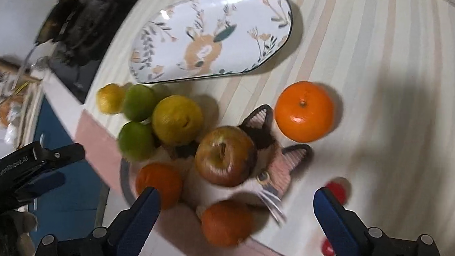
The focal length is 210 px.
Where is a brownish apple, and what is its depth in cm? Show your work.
Location: (225, 156)
Edge pixels: (212, 183), (240, 129)
Size in pixels = sqrt((240 - 212)**2 + (183 - 129)**2) = 61 px
True size ~ 6.1 cm
Distance = focal length * true size / size in pixels = 210 * 6.1 / 61 = 21.0 cm
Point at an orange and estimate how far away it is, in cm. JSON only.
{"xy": [304, 108], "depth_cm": 18.6}
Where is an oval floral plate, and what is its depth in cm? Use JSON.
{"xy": [229, 30], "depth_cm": 27.8}
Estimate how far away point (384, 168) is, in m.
0.185
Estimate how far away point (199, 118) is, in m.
0.244
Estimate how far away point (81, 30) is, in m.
0.467
